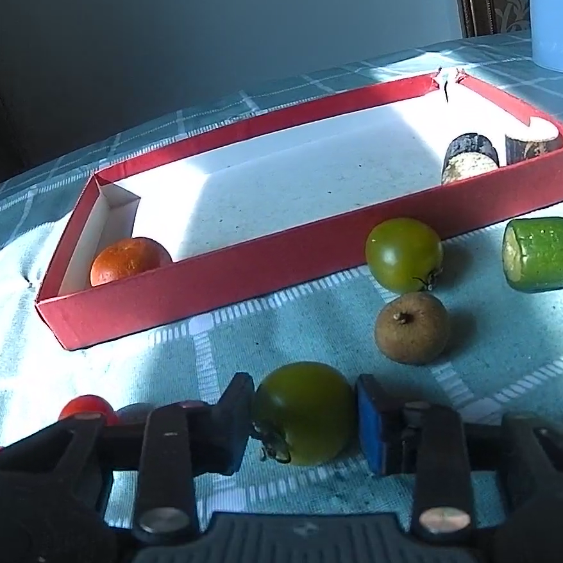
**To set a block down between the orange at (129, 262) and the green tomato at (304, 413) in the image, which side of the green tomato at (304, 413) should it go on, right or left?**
Left.

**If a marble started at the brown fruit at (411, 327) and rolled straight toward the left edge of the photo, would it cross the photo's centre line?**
Yes.

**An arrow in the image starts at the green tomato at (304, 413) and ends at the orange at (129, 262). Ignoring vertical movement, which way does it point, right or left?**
Left.

